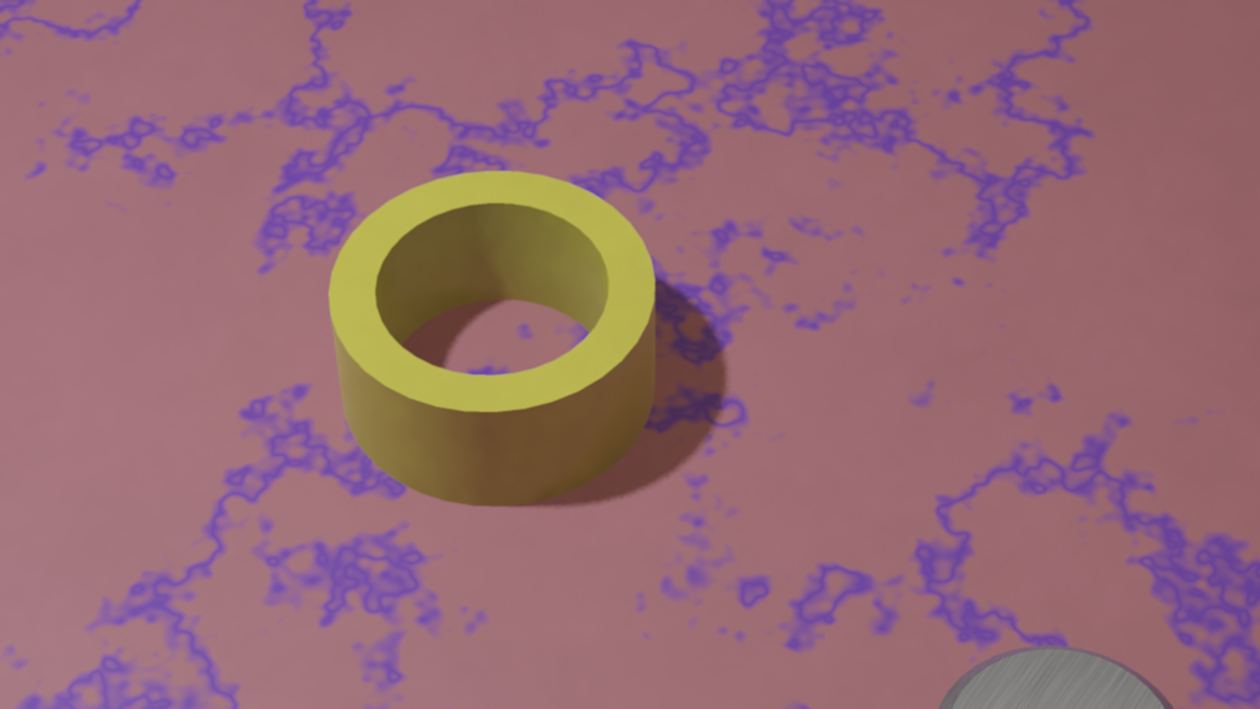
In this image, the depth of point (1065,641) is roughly 86.9 centimetres.
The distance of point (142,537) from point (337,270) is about 10.7 centimetres.
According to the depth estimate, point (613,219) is 92.4 centimetres from the camera.
